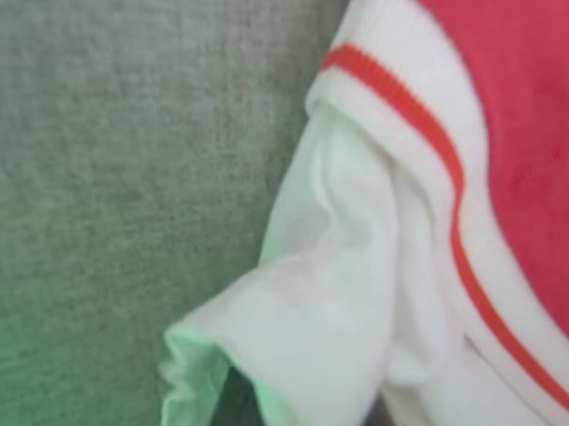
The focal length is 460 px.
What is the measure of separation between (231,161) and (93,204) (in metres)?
0.03

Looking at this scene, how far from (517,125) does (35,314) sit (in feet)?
0.31

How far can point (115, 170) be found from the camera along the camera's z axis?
0.254ft

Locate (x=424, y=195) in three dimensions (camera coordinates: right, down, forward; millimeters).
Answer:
(27, -3, 87)

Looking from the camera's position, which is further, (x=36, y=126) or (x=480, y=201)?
(x=480, y=201)

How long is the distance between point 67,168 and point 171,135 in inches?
0.70

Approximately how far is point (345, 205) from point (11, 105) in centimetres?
5.5

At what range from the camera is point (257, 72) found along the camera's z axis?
85mm

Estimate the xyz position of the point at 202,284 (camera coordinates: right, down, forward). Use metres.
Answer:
(-0.016, 0.014, 0.092)

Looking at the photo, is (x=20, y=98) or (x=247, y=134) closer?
(x=20, y=98)

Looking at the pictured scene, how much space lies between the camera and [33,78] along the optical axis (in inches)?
2.61

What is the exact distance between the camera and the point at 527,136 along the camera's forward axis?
0.09 metres

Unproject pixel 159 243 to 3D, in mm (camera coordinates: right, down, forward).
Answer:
(-23, 6, 86)

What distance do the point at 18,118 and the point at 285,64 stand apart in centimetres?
4.6

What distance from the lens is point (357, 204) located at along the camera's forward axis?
0.08 m

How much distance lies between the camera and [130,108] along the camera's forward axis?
75 mm

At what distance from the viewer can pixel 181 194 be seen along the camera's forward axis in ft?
0.28

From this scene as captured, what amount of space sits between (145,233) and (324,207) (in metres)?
0.03

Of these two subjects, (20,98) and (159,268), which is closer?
(20,98)

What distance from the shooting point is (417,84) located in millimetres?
81

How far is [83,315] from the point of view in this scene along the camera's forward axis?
82 millimetres
